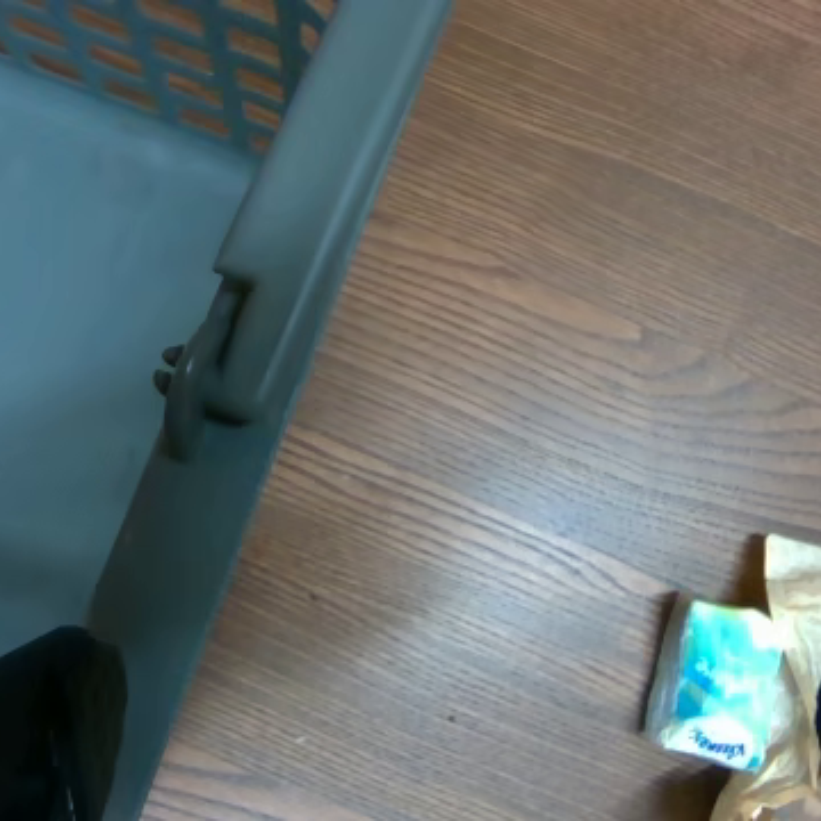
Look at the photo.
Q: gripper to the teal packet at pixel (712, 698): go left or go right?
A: The teal packet at pixel (712, 698) is positioned to the gripper's right.
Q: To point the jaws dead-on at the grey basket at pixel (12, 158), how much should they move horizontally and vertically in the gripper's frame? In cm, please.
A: In the tool frame, pointing the fingers straight at the grey basket at pixel (12, 158) calls for a shift of 21.4 cm to the left and 2.7 cm up.
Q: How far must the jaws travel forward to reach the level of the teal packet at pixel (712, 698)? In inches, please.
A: Looking down the gripper's axis, the fingertips are behind the teal packet at pixel (712, 698) by 7.2 in.
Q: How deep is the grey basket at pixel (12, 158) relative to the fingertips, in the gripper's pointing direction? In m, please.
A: In the gripper's forward direction, the gap from the tips to the grey basket at pixel (12, 158) measures 0.295 m.
